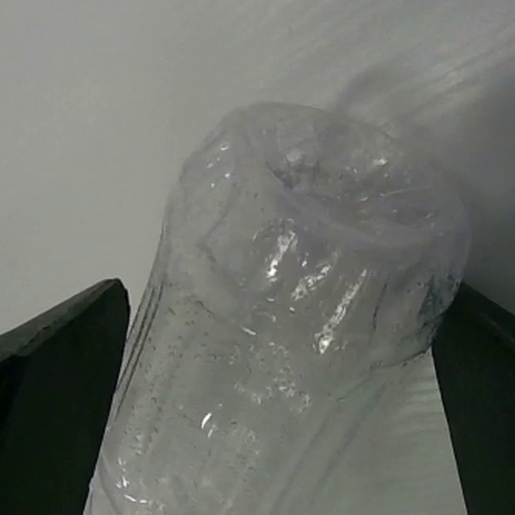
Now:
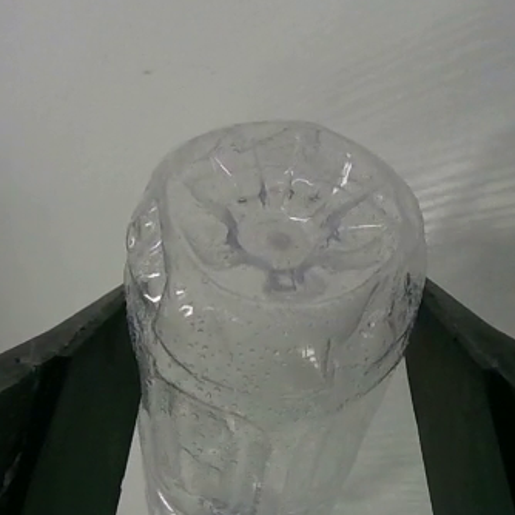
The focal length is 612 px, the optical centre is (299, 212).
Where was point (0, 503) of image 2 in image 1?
on the gripper
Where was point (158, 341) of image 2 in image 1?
moved
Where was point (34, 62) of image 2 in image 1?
out of view
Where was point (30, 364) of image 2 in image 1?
on the gripper
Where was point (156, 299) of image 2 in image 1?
moved
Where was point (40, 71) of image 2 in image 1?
out of view
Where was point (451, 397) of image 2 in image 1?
on the gripper
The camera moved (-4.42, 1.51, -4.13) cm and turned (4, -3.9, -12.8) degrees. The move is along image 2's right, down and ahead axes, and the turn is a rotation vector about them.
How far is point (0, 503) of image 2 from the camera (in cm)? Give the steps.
In image 1: it moves with the camera, so can't triangulate
Estimated depth: about 7.5 cm
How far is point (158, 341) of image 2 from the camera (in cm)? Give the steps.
In image 1: it moved, so can't triangulate
Estimated depth: about 12.5 cm
